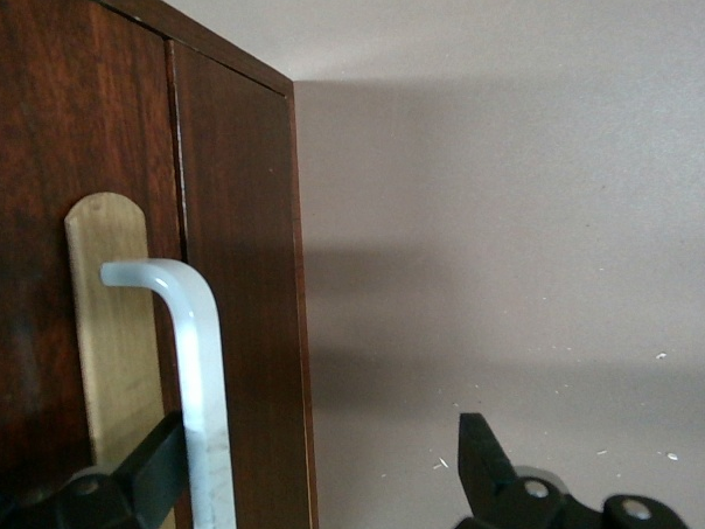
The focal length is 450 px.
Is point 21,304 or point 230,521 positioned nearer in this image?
point 21,304

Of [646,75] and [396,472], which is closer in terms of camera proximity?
[646,75]

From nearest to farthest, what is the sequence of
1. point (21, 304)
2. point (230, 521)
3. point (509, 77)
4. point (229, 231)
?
point (21, 304), point (230, 521), point (229, 231), point (509, 77)

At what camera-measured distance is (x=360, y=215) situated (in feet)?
0.88

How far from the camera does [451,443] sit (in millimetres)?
269

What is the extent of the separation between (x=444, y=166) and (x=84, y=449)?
0.21 m

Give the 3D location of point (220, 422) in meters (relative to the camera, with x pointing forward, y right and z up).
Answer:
(0.135, -0.040, -0.047)

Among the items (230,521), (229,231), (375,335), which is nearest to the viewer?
(230,521)

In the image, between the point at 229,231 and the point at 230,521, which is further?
the point at 229,231

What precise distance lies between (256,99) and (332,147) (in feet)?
0.18

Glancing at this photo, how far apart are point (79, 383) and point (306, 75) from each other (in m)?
0.21

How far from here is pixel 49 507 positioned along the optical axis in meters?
0.10

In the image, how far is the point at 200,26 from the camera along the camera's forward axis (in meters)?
0.19

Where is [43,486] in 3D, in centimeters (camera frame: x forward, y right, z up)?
(12.1, -8.4, -6.0)

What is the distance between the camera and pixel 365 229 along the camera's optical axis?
26.8 centimetres

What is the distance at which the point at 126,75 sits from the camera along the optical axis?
15.0 centimetres

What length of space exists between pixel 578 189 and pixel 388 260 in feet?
0.35

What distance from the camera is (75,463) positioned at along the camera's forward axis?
0.13 metres

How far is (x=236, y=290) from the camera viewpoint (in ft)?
0.69

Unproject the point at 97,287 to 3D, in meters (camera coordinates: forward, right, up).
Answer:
(0.133, -0.076, -0.007)

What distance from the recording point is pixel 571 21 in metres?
0.22

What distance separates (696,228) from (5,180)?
27.4 cm

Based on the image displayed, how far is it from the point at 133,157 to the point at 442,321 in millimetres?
180
